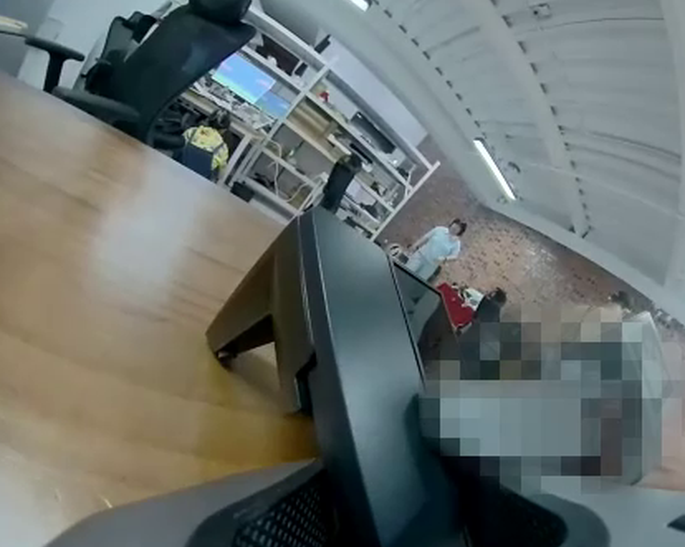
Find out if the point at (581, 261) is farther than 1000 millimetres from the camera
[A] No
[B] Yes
[B] Yes
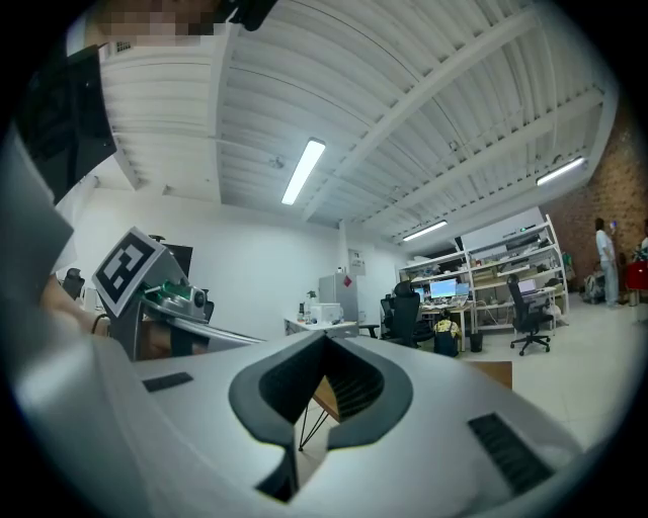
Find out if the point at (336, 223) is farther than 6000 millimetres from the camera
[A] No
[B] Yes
[A] No
